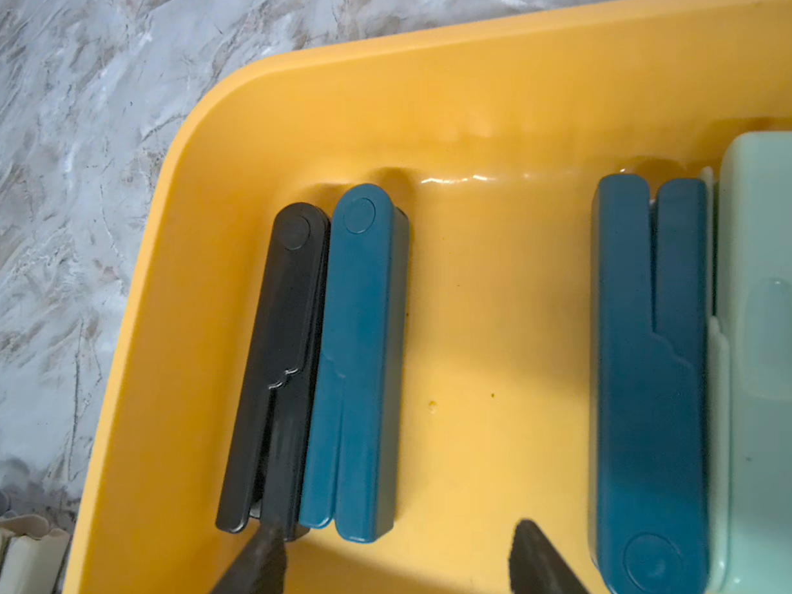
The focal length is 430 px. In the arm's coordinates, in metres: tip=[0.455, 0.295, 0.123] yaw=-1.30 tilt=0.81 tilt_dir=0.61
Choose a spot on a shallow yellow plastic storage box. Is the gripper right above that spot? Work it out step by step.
Shallow yellow plastic storage box: pixel (487, 118)
Where the gripper would land: (475, 496)
Gap right in the picture ≈ 0.017 m
Gap up in the picture ≈ 0.141 m
Picture right, in the arm's axes = (cos(yaw), sin(yaw)) = (cos(-1.30), sin(-1.30)) = (0.267, -0.964)
Picture up, in the arm's axes = (-sin(yaw), cos(yaw)) = (0.964, 0.267)
Move = gap right × picture right + gap up × picture up = 0.017 × (0.267, -0.964) + 0.141 × (0.964, 0.267) = (0.140, 0.021) m
Target = tip + move = (0.455, 0.295) + (0.140, 0.021) = (0.595, 0.316) m
Length of the move = √(0.140² + 0.021²) = 0.142 m
Lined up (within 0.02 m)? 0.142 ≥ 0.02, so no
